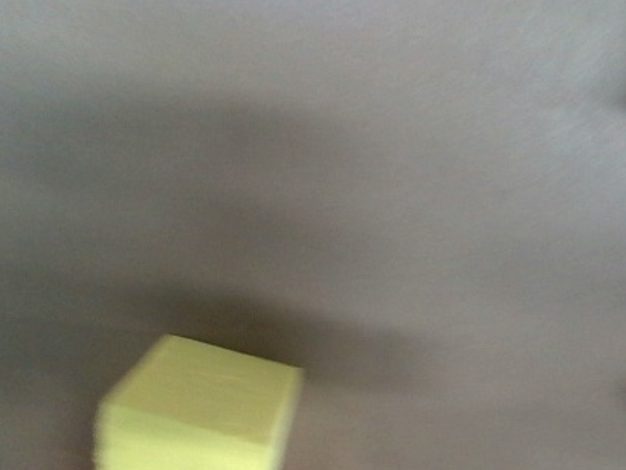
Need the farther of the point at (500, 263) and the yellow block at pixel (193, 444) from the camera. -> The more distant is the point at (500, 263).
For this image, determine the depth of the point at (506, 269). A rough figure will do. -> 24 centimeters or so.
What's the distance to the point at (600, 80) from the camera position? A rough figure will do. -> I'd estimate 22 centimeters.
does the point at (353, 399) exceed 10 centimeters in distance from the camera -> Yes
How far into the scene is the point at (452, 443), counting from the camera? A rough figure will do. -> That's 26 centimeters.
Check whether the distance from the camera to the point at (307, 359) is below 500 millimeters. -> Yes
